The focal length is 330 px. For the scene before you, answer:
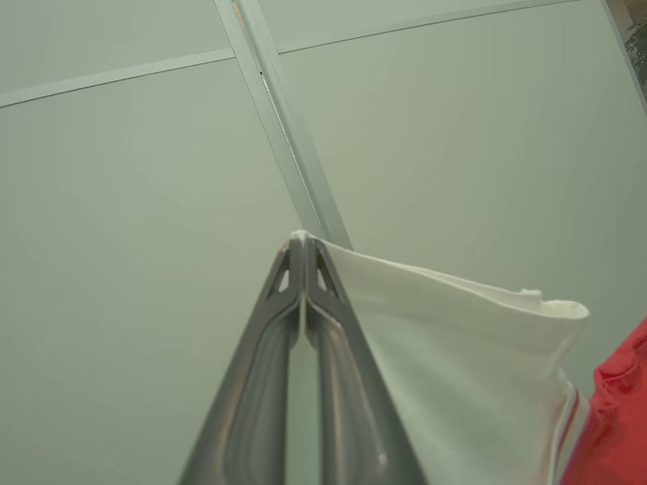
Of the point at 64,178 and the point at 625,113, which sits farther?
the point at 625,113

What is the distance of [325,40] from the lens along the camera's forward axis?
0.585m

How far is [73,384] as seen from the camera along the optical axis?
1.317 feet

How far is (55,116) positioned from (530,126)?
89.0 cm

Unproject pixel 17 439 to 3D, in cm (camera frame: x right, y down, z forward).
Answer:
(-38.6, 25.2, 37.3)

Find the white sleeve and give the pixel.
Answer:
[453,364]

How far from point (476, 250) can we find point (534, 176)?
0.229m

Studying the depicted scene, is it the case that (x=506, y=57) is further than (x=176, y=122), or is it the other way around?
(x=506, y=57)

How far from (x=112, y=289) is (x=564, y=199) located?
2.902ft

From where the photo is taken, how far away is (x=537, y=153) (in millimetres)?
738

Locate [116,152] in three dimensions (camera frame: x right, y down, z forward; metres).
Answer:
(-0.305, -0.133, 0.454)

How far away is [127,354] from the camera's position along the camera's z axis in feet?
1.405

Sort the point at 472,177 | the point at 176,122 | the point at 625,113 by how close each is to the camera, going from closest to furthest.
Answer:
the point at 176,122, the point at 472,177, the point at 625,113

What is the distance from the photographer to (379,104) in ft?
2.026

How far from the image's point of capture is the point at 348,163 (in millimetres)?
582

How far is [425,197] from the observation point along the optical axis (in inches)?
24.92

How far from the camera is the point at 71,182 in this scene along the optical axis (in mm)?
428

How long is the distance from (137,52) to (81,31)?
87 mm
